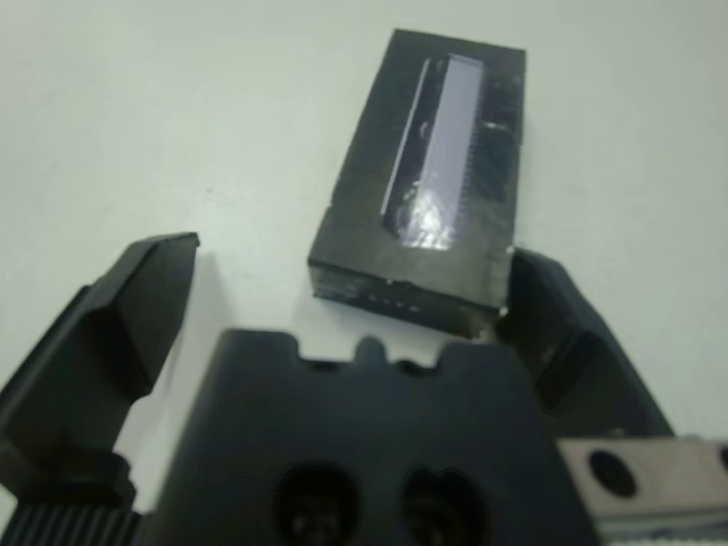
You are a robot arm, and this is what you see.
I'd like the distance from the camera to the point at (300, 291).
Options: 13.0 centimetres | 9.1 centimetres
13.0 centimetres
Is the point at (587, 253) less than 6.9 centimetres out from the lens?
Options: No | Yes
No
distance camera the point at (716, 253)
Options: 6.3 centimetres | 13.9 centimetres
13.9 centimetres
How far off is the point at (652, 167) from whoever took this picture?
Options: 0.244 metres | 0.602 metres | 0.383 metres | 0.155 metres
0.155 metres
